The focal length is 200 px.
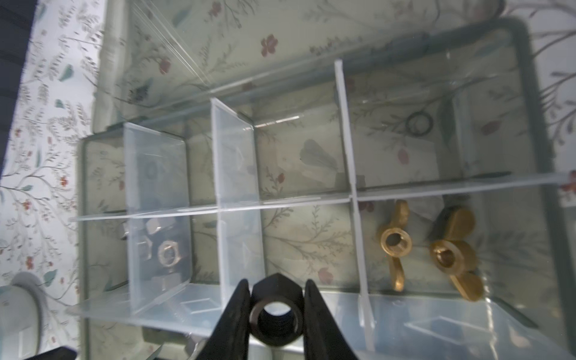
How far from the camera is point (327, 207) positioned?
0.150 m

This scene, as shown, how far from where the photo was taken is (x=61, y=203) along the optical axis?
0.263m

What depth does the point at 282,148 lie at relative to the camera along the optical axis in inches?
6.43

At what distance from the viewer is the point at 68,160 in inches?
10.25

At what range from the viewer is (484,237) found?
11.9 cm

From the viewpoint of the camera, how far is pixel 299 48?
0.533 feet

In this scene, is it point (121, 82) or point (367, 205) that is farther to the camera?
point (121, 82)

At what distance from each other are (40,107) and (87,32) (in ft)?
0.422

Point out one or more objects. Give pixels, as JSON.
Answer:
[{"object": "black hex nut", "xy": [276, 311]}]

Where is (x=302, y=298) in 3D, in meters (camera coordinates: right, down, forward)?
(0.010, 0.050, 0.088)

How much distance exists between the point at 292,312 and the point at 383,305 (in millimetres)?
70

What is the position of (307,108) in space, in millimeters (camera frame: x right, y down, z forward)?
(22, -49, 156)

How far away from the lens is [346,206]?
14.5cm

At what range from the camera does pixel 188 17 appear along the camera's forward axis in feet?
0.661

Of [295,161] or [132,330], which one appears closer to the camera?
[295,161]

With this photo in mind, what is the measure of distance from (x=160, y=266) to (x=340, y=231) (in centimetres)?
14.1

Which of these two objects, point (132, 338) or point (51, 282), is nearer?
point (132, 338)

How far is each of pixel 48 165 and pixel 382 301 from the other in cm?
41.7
